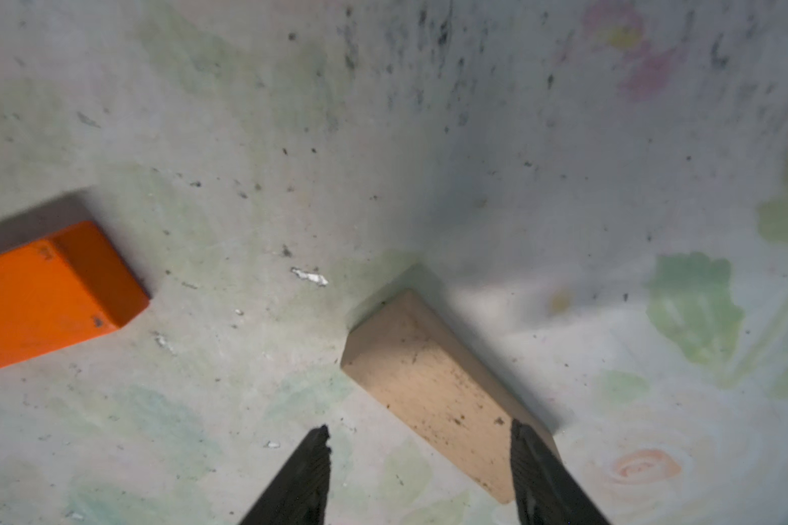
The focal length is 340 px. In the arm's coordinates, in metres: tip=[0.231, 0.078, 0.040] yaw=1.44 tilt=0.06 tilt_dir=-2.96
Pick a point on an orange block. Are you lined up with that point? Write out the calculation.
Orange block: pixel (49, 296)
Going straight down, the gripper lands at: (415, 400)
Offset right in the picture ≈ -0.102 m
Offset up in the picture ≈ 0.035 m
Picture right, in the arm's axes = (cos(yaw), sin(yaw)) = (cos(1.44), sin(1.44)) = (0.130, 0.991)
Picture up, in the arm's axes = (-sin(yaw), cos(yaw)) = (-0.991, 0.130)
Move = offset right × picture right + offset up × picture up = -0.102 × (0.130, 0.991) + 0.035 × (-0.991, 0.130) = (-0.048, -0.097) m
Goal = tip + move = (0.231, 0.078) + (-0.048, -0.097) = (0.183, -0.019) m
Length of the move = √((-0.048)² + (-0.097)²) = 0.108 m
Lined up (within 0.02 m)? 0.108 ≥ 0.02, so no
